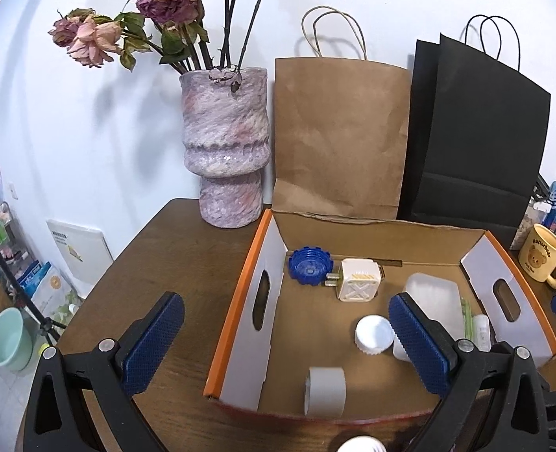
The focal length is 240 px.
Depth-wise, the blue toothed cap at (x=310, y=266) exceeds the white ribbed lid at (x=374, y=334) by 7.4 centimeters.
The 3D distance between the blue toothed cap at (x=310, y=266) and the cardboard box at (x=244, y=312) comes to 11.9 centimeters.
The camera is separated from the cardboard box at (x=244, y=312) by 17.9 centimeters.
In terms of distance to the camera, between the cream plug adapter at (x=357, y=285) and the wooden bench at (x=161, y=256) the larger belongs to the wooden bench.
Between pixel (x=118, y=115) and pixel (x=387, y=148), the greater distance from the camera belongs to pixel (x=118, y=115).
